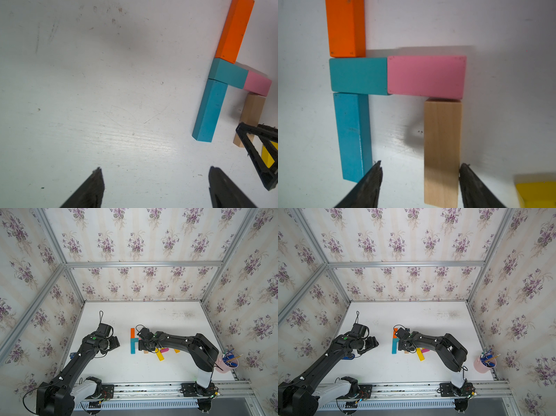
(1) Is the camera more than 10 in away from the tabletop @ (88, 77)? Format: JSON
Solution: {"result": false}
(2) the camera and the surface at (103, 55) less than 10 in apart? Format: JSON
Solution: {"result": true}
(3) Depth estimate for the surface at (141, 30), please. Use inches. Format: JSON
Solution: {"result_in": 6.9}
